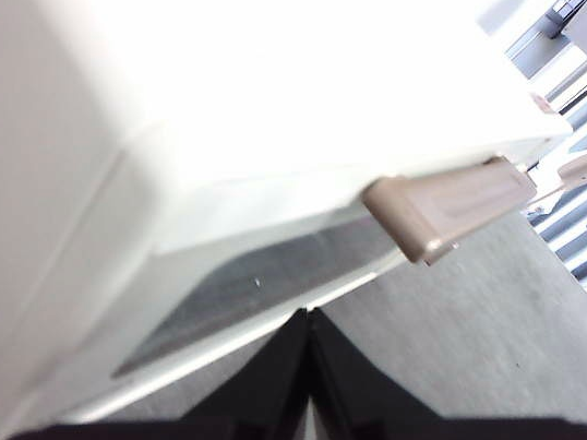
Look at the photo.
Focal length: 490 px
From where this photo was taken, how far away is pixel (480,51)? Answer in inches. Digits only.

11.6

Is pixel (366,420) more than 4 inches from where the picture was taken? Return a boolean.

false

Compared with pixel (295,427), is pixel (23,323) closer to the camera? Return a boolean.

false

Work out how far pixel (441,227) is from pixel (295,427). Answer in inches. Digits only.

3.1

